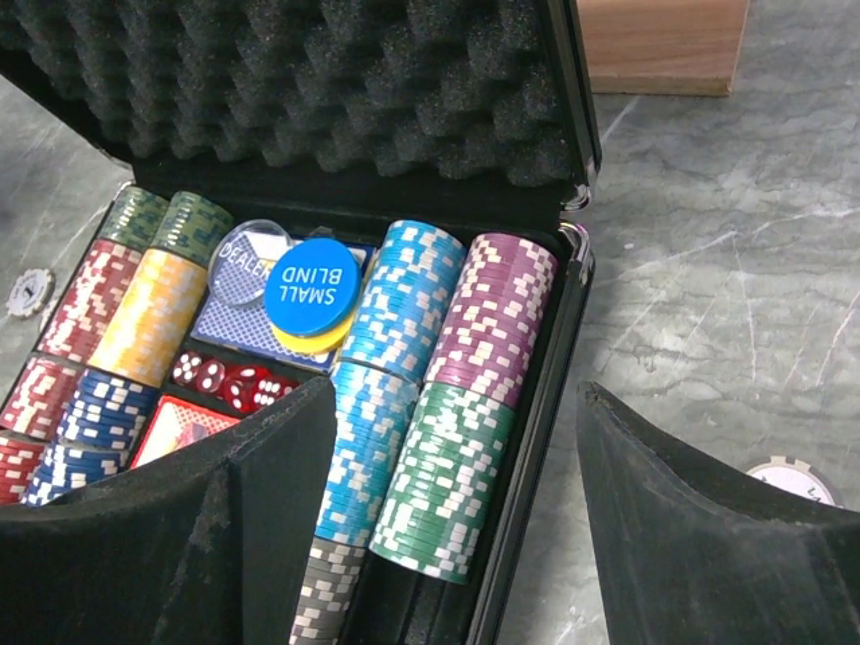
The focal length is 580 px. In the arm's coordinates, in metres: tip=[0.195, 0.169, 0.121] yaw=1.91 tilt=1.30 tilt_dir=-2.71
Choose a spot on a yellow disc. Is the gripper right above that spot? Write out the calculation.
Yellow disc: at (320, 343)
Where the gripper would land: (534, 454)
Offset right in the picture ≈ -0.099 m
Offset up in the picture ≈ 0.057 m
Picture right, in the arm's axes = (cos(yaw), sin(yaw)) = (cos(1.91), sin(1.91)) = (-0.333, 0.943)
Picture up, in the arm's axes = (-sin(yaw), cos(yaw)) = (-0.943, -0.333)
Move = offset right × picture right + offset up × picture up = -0.099 × (-0.333, 0.943) + 0.057 × (-0.943, -0.333) = (-0.021, -0.112) m
Target = tip + move = (0.195, 0.169) + (-0.021, -0.112) = (0.174, 0.057) m
Distance to move = √((-0.021)² + (-0.112)²) = 0.114 m
Lined up (within 0.02 m)? 0.114 ≥ 0.02, so no
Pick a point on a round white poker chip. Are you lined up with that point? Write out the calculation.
Round white poker chip: at (786, 473)
Where the gripper would land: (534, 454)
Offset right in the picture ≈ 0.090 m
Offset up in the picture ≈ -0.007 m
Picture right, in the arm's axes = (cos(yaw), sin(yaw)) = (cos(1.91), sin(1.91)) = (-0.333, 0.943)
Picture up, in the arm's axes = (-sin(yaw), cos(yaw)) = (-0.943, -0.333)
Move = offset right × picture right + offset up × picture up = 0.090 × (-0.333, 0.943) + (-0.007) × (-0.943, -0.333) = (-0.023, 0.087) m
Target = tip + move = (0.195, 0.169) + (-0.023, 0.087) = (0.172, 0.256) m
Distance to move = √((-0.023)² + 0.087²) = 0.090 m
Lined up (within 0.02 m)? 0.090 ≥ 0.02, so no
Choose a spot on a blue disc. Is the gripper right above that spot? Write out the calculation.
Blue disc: at (316, 281)
Where the gripper would land: (534, 454)
Offset right in the picture ≈ -0.099 m
Offset up in the picture ≈ 0.085 m
Picture right, in the arm's axes = (cos(yaw), sin(yaw)) = (cos(1.91), sin(1.91)) = (-0.333, 0.943)
Picture up, in the arm's axes = (-sin(yaw), cos(yaw)) = (-0.943, -0.333)
Move = offset right × picture right + offset up × picture up = -0.099 × (-0.333, 0.943) + 0.085 × (-0.943, -0.333) = (-0.047, -0.122) m
Target = tip + move = (0.195, 0.169) + (-0.047, -0.122) = (0.148, 0.047) m
Distance to move = √((-0.047)² + (-0.122)²) = 0.131 m
Lined up (within 0.02 m)? 0.131 ≥ 0.02, so no
